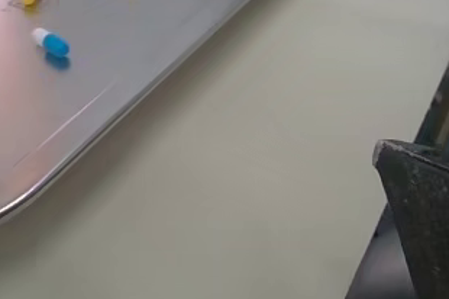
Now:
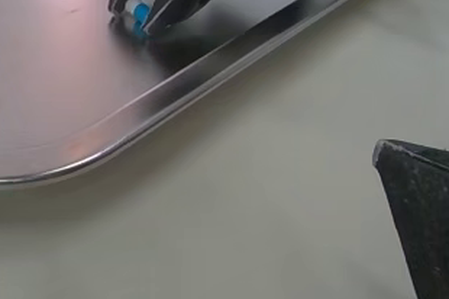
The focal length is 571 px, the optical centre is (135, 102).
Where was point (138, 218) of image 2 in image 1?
[77, 250]
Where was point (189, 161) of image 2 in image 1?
[119, 184]
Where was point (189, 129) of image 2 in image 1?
[115, 151]
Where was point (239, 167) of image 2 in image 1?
[169, 181]
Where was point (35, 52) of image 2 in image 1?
out of view
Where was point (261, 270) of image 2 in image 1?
[205, 281]
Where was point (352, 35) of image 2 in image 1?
[258, 34]
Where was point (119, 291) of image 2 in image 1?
out of view
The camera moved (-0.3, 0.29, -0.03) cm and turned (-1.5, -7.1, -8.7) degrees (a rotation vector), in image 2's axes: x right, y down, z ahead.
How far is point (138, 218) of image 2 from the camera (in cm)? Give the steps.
Same point in image 1: (77, 250)
Lens distortion: small
Corrected for the turn = (77, 250) rotated by (1.5, 7.1, 8.7) degrees = (128, 228)
Disparity in x = 128 - 138 = -10 px
Pixels from centre = 128 - 135 = -7 px
Depth = (focal length * move right - pixels from centre * move ahead) / disparity = (571 * (-0.3) - (-7) * (-0.03)) / (-10) = (-171.3 - 0.21) / (-10) = -171.51 / (-10) = 17.2 cm
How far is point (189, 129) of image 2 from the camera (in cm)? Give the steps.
Same point in image 1: (115, 151)
Lens distortion: small
Corrected for the turn = (115, 151) rotated by (1.5, 7.1, 8.7) degrees = (180, 138)
Disparity in x = 180 - 189 = -9 px, too small to triangulate
Estimated depth ~ 19.0 cm
